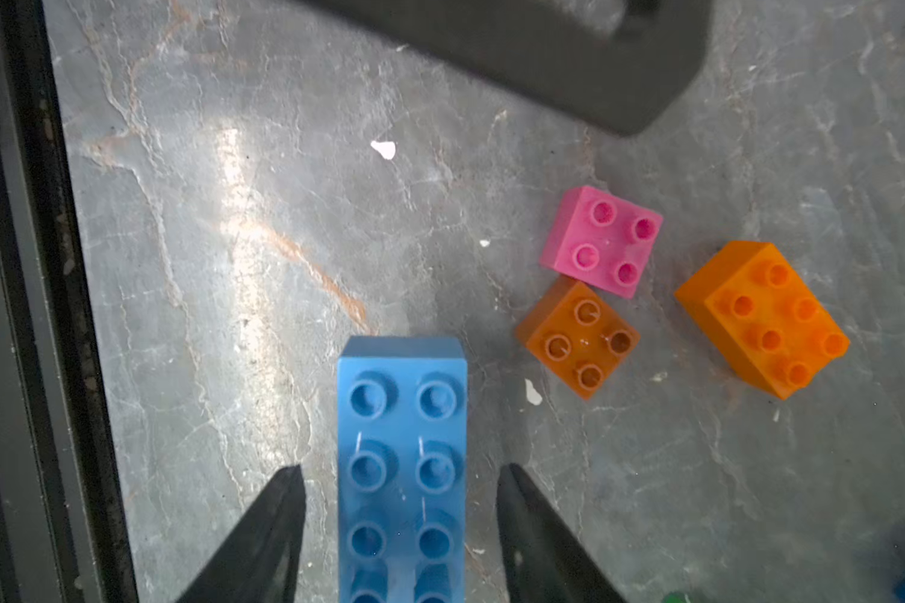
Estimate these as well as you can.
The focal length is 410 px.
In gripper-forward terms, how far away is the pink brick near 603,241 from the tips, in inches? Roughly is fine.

3 in

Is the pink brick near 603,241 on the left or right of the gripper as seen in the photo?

Right

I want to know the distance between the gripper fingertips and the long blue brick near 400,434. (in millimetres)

14 mm

